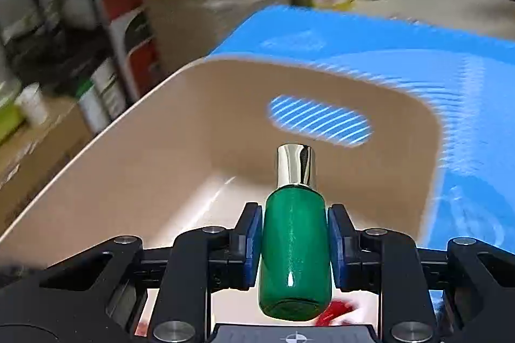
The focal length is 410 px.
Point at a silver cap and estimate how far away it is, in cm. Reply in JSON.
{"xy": [296, 161], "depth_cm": 13.7}
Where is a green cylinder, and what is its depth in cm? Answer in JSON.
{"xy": [296, 261], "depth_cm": 10.7}
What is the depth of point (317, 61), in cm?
50.6
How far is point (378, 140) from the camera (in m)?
0.28
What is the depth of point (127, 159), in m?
0.27
